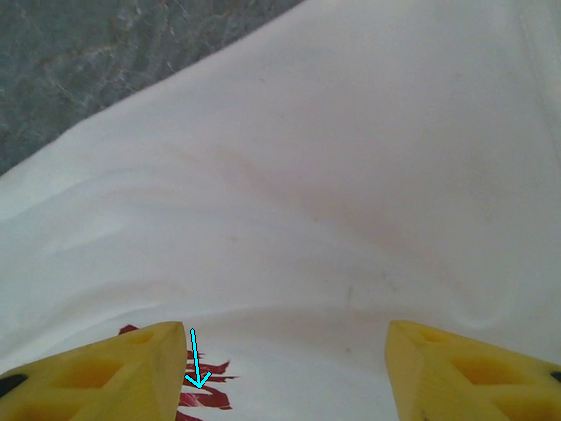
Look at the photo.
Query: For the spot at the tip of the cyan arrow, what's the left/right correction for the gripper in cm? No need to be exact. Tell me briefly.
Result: Roughly 4 cm to the left.
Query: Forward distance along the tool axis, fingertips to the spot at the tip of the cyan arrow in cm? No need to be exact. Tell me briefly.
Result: Estimated 5 cm.
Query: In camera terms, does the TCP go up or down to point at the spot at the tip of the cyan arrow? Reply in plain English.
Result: Down, toward the spot at the tip of the cyan arrow.
